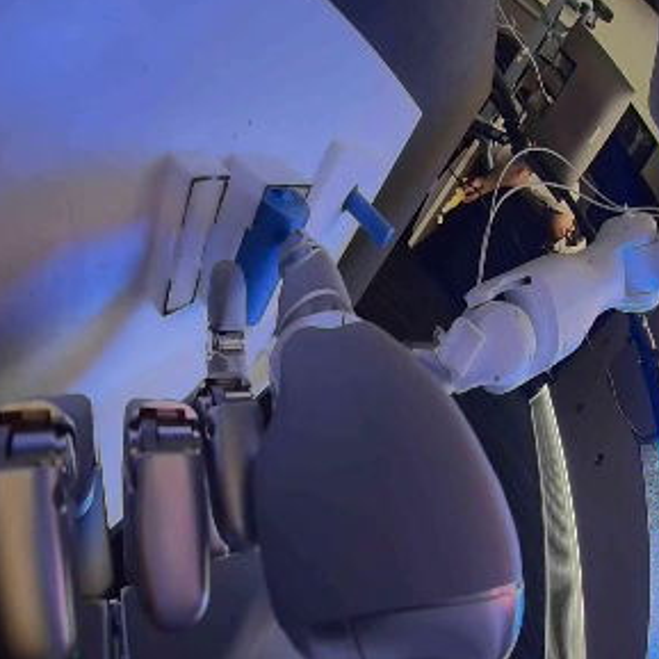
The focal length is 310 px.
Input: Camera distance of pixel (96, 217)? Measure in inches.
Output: Roughly 3.0 in
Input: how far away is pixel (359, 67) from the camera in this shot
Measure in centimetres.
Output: Roughly 14.9 cm
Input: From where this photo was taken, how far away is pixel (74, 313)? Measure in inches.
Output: Roughly 3.4 in
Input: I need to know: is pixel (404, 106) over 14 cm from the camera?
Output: Yep
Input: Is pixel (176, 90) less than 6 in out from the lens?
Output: Yep
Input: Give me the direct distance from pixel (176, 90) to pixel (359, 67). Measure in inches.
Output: Roughly 4.4 in
